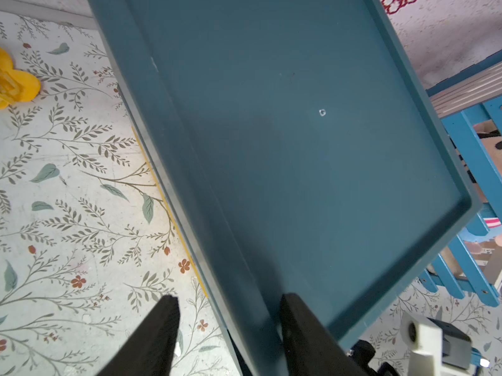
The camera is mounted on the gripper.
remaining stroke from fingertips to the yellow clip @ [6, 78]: 230 millimetres
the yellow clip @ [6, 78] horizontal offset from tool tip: left 284 millimetres
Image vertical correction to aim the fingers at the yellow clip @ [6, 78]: up
